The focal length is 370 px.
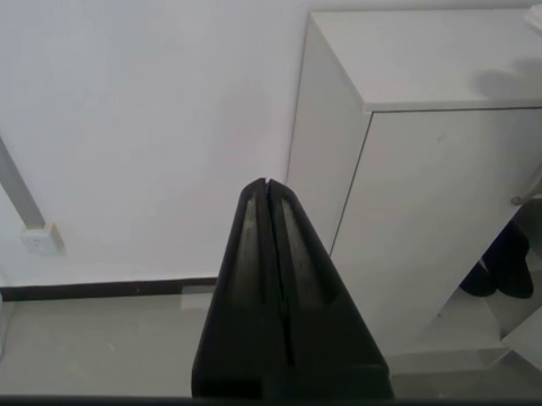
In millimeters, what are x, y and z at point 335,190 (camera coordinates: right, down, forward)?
(76, -16, 455)

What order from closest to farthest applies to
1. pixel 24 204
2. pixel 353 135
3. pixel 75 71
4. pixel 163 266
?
pixel 353 135 < pixel 75 71 < pixel 24 204 < pixel 163 266

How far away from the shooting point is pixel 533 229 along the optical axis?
0.780 metres

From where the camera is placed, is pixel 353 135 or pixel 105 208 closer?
pixel 353 135

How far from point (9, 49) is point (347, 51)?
0.485 metres

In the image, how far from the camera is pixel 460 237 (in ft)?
1.721

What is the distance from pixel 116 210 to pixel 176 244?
167 millimetres

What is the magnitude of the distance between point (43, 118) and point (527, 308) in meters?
0.993

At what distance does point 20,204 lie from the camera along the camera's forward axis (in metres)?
0.701

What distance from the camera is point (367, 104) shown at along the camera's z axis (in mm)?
344

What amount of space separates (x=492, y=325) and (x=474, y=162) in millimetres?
635

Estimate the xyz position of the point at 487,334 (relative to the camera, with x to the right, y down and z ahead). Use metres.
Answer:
(0.485, 0.297, 0.874)

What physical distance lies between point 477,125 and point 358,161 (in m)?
0.118

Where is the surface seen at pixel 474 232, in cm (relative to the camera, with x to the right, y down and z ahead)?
(27.3, 4.0, 52.4)

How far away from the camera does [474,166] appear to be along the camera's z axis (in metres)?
0.424

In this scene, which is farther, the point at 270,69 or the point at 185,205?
the point at 185,205

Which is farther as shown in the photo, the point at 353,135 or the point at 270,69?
the point at 270,69

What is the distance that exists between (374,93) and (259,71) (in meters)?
0.289

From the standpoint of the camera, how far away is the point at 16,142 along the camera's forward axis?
2.041 feet

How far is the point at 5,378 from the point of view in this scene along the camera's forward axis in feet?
2.700

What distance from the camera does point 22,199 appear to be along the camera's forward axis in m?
0.696

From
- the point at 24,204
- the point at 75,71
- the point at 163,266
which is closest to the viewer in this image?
the point at 75,71

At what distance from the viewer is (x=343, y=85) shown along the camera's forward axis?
15.95 inches
